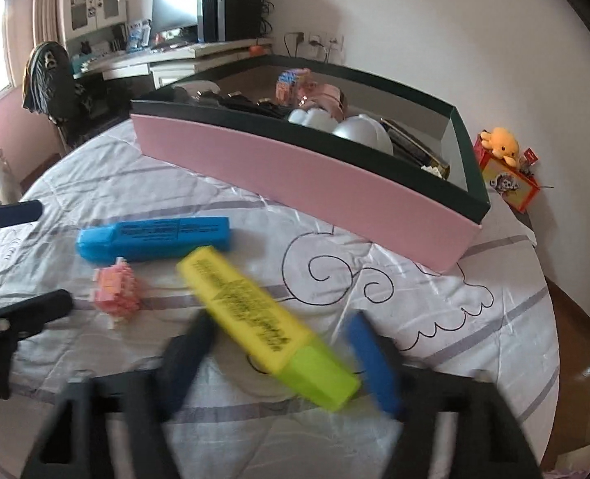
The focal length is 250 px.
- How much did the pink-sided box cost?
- The photo can't tell us what the box cost.
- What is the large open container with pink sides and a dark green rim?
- A box
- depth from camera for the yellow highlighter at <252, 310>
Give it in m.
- Approx. 0.101 metres.
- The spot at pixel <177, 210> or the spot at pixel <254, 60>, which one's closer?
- The spot at pixel <177, 210>.
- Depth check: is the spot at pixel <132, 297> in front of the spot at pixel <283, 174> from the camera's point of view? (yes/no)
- Yes.
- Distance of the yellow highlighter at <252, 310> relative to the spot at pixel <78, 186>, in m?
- Approx. 0.208 metres.
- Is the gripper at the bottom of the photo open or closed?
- The gripper is open, with its fingers spread apart.
